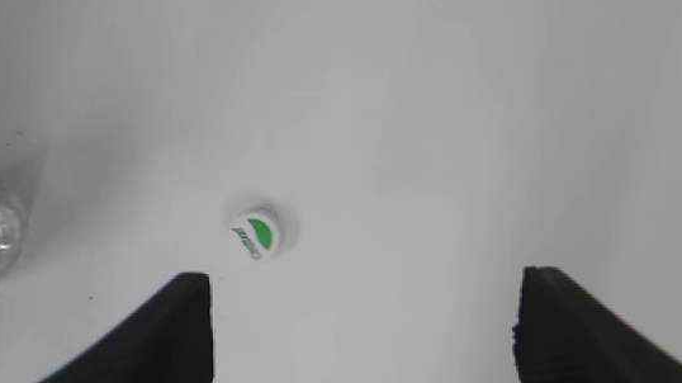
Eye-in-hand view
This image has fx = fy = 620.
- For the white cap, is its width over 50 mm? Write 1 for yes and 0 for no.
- 0
